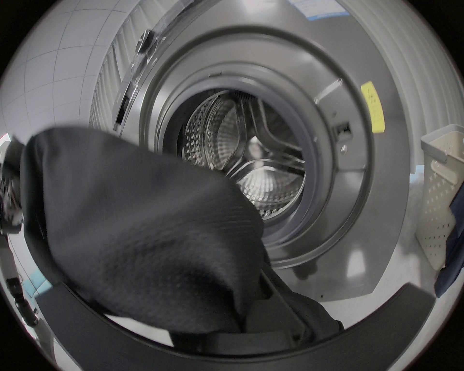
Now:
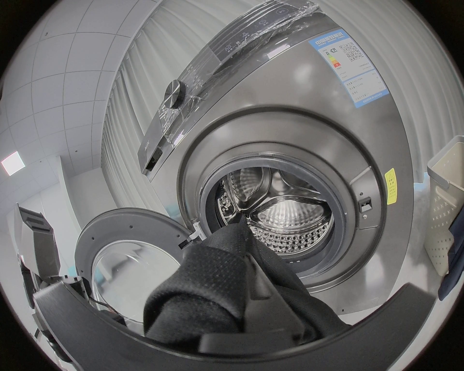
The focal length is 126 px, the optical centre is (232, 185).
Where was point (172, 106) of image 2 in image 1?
[140, 51]
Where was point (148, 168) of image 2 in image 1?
[118, 121]
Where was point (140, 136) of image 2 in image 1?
hidden
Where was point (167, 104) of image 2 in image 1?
[138, 51]
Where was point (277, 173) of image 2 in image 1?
[254, 137]
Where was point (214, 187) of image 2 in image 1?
[172, 125]
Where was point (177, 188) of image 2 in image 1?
[139, 134]
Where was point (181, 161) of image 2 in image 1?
[143, 102]
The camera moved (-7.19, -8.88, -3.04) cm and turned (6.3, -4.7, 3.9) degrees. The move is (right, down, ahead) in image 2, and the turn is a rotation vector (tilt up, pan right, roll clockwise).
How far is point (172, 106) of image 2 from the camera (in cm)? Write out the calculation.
Same point in image 1: (140, 51)
Lens distortion: too large to triangulate
Estimated depth ≈ 20.6 cm
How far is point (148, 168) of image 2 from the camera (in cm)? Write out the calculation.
Same point in image 1: (118, 121)
Lens distortion: too large to triangulate
Estimated depth ≈ 35.4 cm
